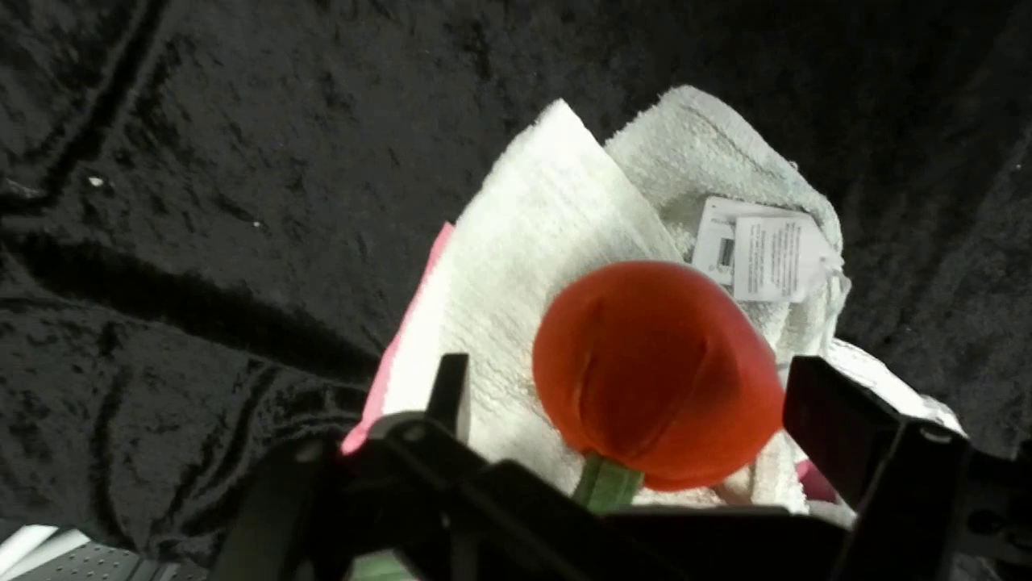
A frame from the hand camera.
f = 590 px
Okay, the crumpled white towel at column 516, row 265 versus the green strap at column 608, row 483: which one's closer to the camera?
the green strap
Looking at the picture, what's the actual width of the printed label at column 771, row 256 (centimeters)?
5.3 cm
